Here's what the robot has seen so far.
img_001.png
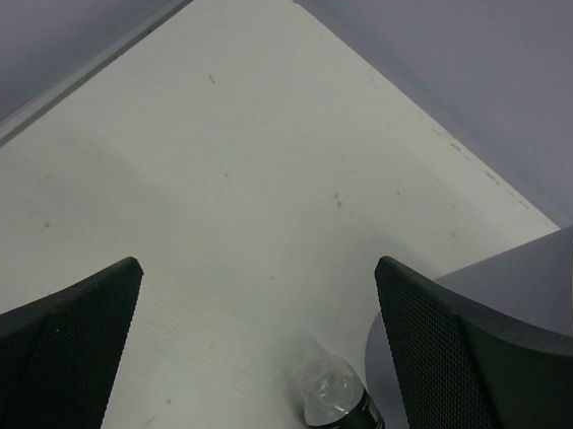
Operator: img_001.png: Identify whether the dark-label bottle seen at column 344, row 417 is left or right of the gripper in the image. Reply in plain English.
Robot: Right, that's it.
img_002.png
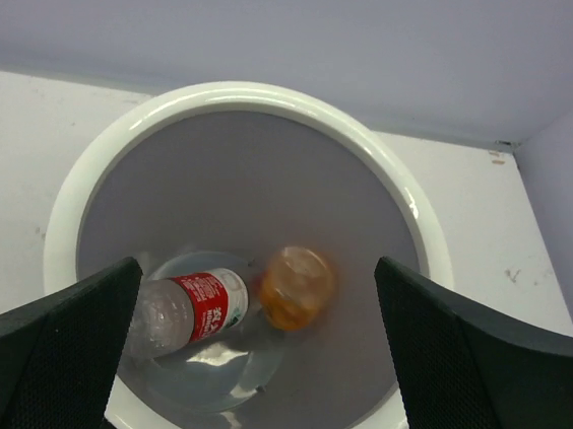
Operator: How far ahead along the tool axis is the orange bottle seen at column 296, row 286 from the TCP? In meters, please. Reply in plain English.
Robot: Still 0.127 m.
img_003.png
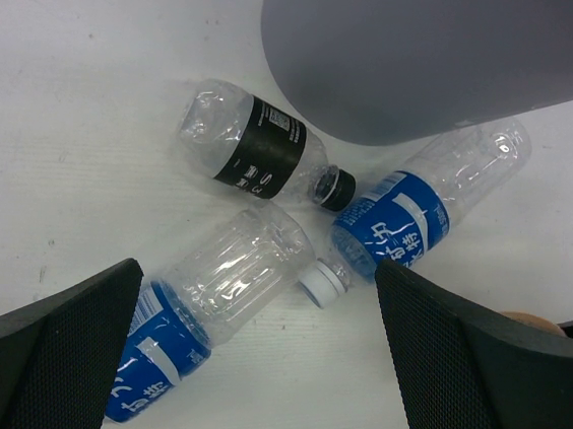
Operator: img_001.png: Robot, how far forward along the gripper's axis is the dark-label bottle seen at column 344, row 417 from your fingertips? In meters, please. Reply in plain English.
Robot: 0.018 m or so.
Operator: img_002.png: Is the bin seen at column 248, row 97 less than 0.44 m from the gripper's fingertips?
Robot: Yes
